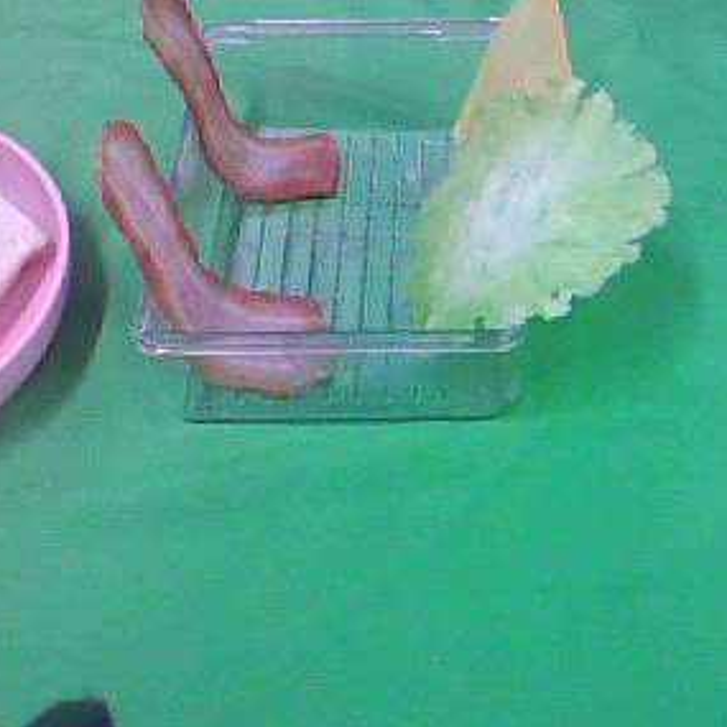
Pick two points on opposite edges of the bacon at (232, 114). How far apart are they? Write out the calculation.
Actual size ≈ 9.6 cm
Opposite edges: (143, 28), (315, 195)
Size in the image = √((315 - 143)² + (195 - 28)²) = 240 px
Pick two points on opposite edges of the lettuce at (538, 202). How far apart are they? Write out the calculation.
Actual size ≈ 10.2 cm
Opposite edges: (416, 312), (627, 123)
Size in the image = √((627 - 416)² + (312 - 123)²) = 283 px
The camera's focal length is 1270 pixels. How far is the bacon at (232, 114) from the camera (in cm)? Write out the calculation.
Distance = focal length × actual size / size in the image = 1270 × 9.6 / 240 = 50.8 cm
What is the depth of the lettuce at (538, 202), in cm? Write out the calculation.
Distance = focal length × actual size / size in the image = 1270 × 10.2 / 283 = 45.8 cm
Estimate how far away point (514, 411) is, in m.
0.461
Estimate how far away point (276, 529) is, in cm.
42.9
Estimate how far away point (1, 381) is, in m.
0.448
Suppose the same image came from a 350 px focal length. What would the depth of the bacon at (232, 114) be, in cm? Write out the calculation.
Distance = focal length × actual size / size in the image = 350 × 9.6 / 240 = 14.0 cm
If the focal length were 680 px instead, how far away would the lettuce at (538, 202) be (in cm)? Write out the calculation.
Distance = focal length × actual size / size in the image = 680 × 10.2 / 283 = 24.5 cm
